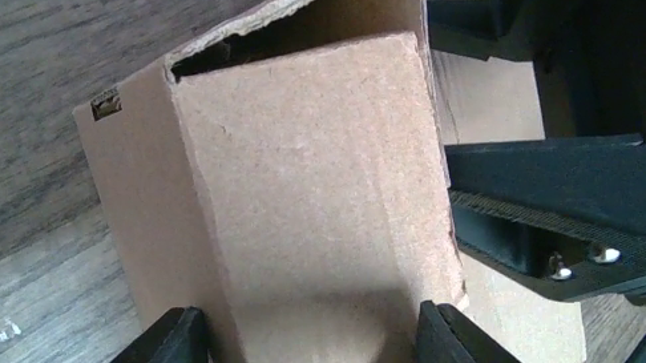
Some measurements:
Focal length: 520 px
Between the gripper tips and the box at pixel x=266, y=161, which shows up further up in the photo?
The box at pixel x=266, y=161

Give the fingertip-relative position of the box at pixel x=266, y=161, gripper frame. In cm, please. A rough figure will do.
Left: 1 centimeter / up: 4 centimeters / forward: 0 centimeters

